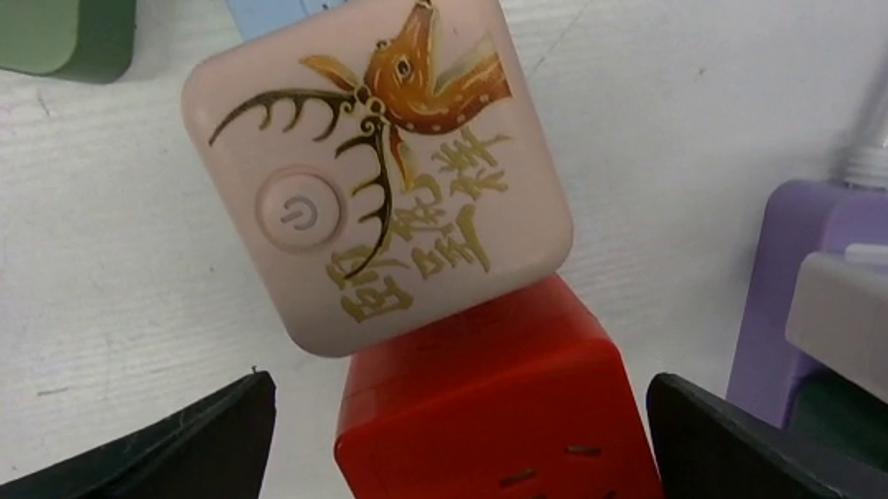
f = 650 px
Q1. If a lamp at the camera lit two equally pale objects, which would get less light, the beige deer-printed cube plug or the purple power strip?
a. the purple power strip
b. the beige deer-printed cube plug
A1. a

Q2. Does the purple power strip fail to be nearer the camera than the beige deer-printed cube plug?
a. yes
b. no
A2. a

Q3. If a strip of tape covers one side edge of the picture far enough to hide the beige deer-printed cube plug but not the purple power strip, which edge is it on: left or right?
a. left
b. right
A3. a

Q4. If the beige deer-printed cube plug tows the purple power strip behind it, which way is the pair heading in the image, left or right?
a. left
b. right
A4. a

